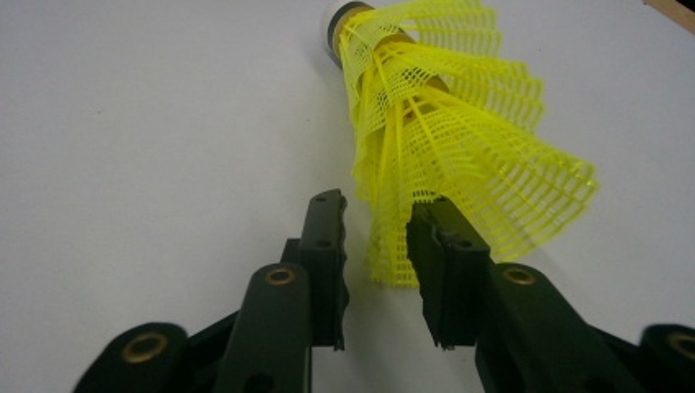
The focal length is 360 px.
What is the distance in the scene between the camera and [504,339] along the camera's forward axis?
0.061 m

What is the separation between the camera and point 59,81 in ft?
0.473

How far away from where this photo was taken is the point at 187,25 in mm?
173

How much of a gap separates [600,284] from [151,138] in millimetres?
180

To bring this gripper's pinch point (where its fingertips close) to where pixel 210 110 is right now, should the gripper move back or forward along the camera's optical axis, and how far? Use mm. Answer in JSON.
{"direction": "forward", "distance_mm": 36}

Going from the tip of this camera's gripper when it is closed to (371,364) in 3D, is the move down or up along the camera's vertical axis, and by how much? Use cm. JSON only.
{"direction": "down", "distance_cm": 4.4}

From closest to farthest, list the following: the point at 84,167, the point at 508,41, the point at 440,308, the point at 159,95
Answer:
the point at 440,308, the point at 84,167, the point at 159,95, the point at 508,41

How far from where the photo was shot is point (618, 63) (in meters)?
0.215

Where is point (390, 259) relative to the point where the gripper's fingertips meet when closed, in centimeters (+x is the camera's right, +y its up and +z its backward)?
(0.6, -1.4, -0.5)

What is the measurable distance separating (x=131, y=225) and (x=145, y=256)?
1.3 centimetres

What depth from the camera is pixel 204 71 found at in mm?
159

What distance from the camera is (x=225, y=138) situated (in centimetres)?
14.2

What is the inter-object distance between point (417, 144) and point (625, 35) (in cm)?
22.9

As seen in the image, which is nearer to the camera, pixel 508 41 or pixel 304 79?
pixel 304 79

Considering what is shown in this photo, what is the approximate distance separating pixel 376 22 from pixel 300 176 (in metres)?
0.064

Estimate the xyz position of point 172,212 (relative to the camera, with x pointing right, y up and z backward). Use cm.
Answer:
(-6.0, -0.5, -12.2)

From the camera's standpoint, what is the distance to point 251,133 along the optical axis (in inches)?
5.70

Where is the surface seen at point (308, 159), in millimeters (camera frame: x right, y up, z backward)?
(-15, 15, -142)

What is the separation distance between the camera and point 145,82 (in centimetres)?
15.0

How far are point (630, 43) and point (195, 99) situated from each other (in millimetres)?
266

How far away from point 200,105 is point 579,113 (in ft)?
0.608

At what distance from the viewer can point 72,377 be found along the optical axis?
9.4 centimetres

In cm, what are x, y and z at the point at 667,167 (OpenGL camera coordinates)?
(15.8, 1.4, -17.4)

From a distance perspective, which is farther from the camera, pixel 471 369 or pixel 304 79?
pixel 304 79

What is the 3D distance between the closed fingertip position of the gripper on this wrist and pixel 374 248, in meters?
0.013

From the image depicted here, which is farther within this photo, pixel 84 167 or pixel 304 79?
pixel 304 79

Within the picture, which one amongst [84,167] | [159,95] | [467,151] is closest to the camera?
[467,151]
